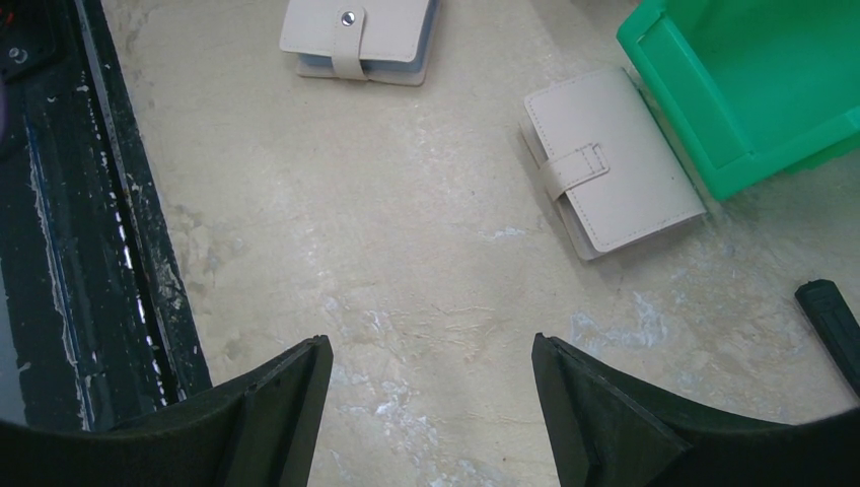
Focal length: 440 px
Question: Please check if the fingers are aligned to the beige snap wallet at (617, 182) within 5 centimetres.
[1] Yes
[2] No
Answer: [2] No

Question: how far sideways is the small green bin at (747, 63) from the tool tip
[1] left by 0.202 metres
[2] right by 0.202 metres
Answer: [2] right by 0.202 metres

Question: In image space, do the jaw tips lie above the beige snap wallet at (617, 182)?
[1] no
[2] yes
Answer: [1] no

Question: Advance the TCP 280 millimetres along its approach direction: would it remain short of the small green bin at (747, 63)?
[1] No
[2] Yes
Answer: [1] No

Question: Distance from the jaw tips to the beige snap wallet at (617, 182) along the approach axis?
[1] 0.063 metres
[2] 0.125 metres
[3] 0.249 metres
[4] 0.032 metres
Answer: [2] 0.125 metres

